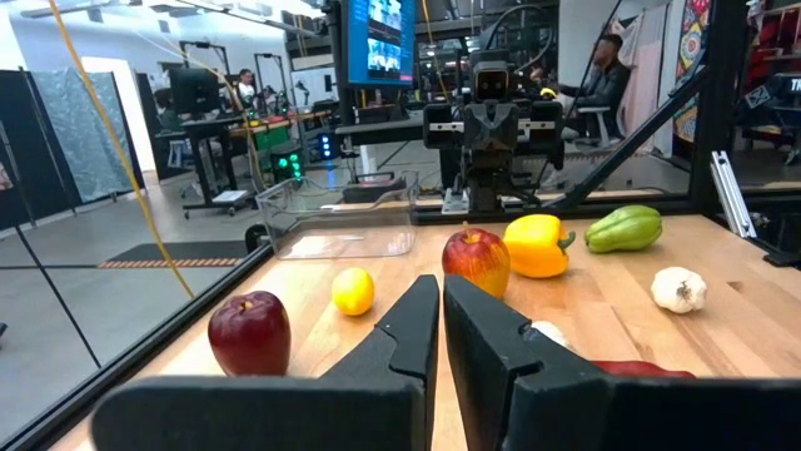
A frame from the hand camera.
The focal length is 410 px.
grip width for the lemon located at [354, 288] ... 5 centimeters.
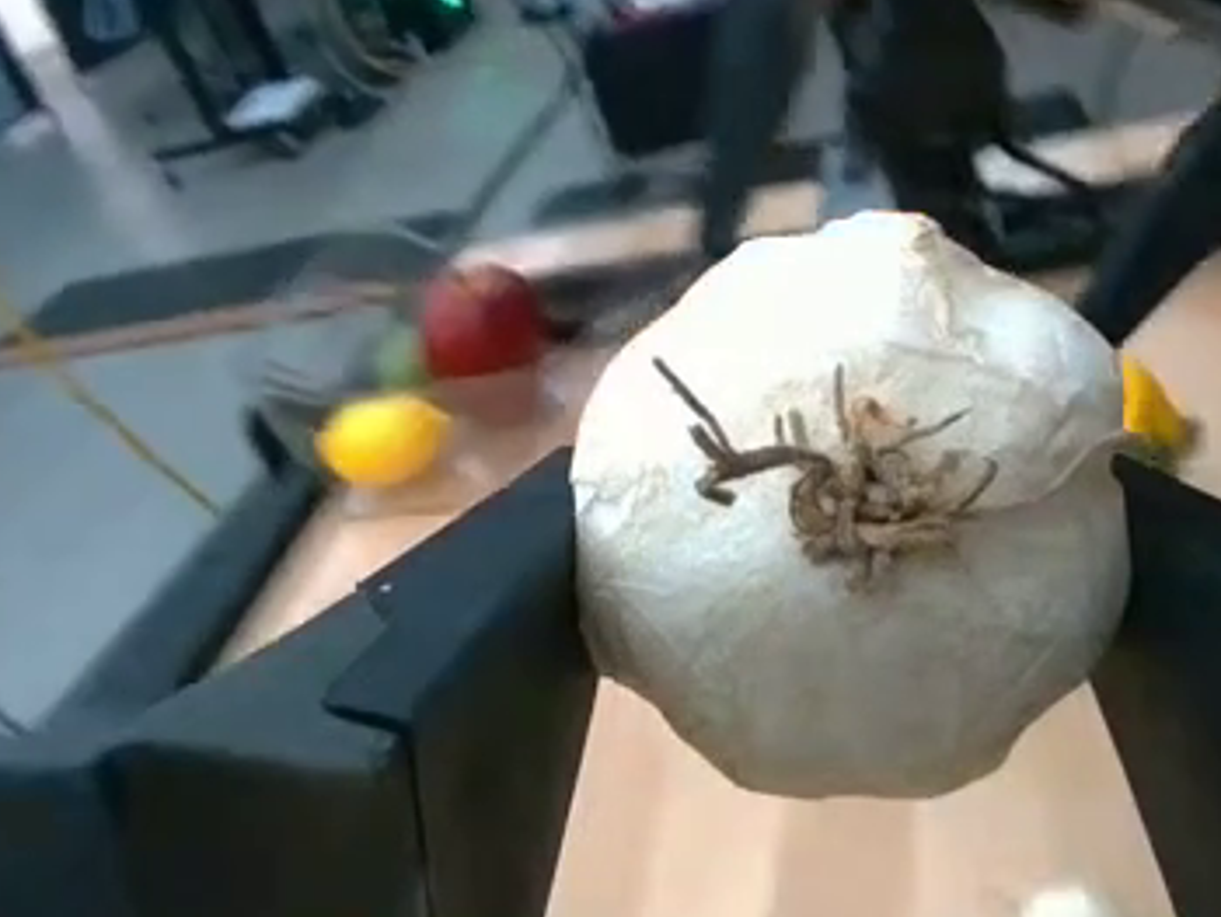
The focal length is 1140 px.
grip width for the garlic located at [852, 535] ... 4 centimeters.
